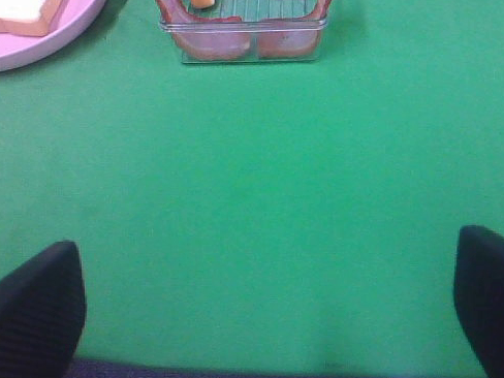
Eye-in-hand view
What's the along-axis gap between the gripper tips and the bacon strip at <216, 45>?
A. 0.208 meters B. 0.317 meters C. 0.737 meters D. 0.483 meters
B
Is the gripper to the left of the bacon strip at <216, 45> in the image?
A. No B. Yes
A
